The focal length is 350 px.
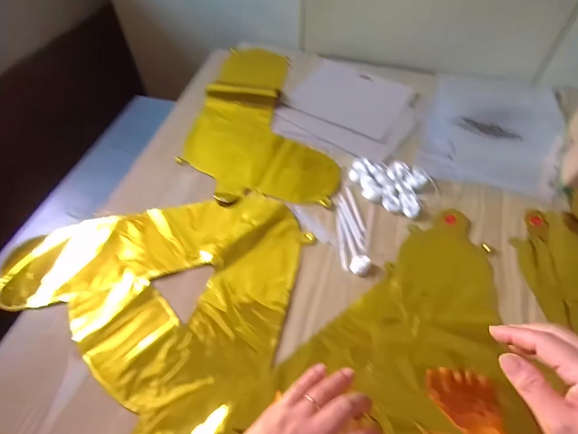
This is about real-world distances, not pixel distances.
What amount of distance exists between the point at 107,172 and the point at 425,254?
48.8 cm

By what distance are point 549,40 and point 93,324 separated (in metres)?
0.85

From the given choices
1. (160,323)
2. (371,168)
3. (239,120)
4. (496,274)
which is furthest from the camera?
(239,120)

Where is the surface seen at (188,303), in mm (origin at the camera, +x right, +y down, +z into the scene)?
(-115, 99, 403)

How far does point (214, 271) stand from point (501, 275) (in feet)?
1.15

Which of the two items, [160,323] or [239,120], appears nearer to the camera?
[160,323]

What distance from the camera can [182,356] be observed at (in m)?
0.37

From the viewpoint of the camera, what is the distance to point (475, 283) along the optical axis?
41.5cm

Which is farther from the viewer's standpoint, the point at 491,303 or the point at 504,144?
the point at 504,144

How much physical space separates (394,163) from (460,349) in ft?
0.92

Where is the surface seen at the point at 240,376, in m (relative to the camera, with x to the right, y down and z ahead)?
(-0.049, 0.163, 0.360)

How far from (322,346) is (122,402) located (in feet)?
0.67

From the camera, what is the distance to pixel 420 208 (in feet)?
1.60

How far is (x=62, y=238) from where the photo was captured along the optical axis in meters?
0.47

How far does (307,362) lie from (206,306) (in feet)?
0.42

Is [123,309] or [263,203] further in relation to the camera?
[263,203]

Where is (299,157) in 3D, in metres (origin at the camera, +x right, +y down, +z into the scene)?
(0.016, -0.095, 0.561)

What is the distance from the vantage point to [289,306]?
1.315 ft

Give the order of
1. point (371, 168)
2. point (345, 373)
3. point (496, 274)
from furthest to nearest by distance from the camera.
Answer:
1. point (371, 168)
2. point (496, 274)
3. point (345, 373)

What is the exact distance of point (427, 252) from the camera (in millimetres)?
446

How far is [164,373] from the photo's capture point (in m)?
0.36

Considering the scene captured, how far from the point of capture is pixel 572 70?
1006 millimetres

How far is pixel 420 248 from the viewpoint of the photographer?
450 mm
